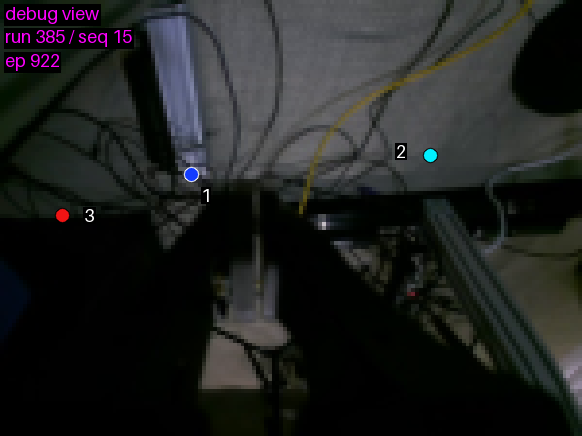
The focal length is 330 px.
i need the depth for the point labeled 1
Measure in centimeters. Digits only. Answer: 61.8
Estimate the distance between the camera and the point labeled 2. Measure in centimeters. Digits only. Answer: 68.4
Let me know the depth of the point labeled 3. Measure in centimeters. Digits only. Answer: 68.1
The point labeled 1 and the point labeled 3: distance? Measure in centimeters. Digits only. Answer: 33.1
